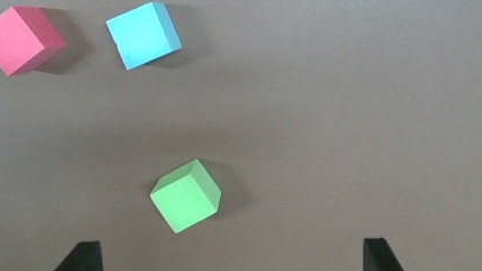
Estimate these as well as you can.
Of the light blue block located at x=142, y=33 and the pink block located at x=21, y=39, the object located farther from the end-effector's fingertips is the pink block.
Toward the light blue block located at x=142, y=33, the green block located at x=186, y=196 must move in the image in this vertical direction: up.
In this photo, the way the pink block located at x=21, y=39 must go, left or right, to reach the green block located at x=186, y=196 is right.
